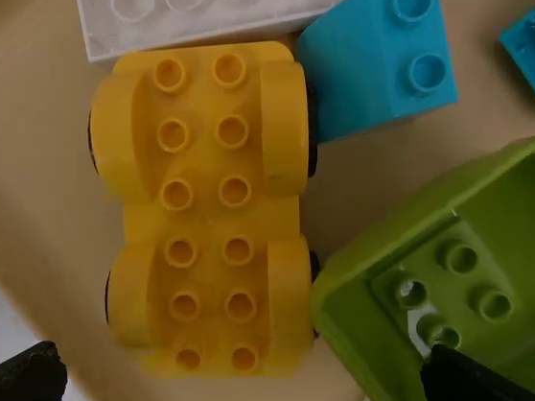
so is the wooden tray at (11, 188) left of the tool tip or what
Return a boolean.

True

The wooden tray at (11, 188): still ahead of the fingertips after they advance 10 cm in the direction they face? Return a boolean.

False

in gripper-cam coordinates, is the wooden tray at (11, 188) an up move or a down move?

Up

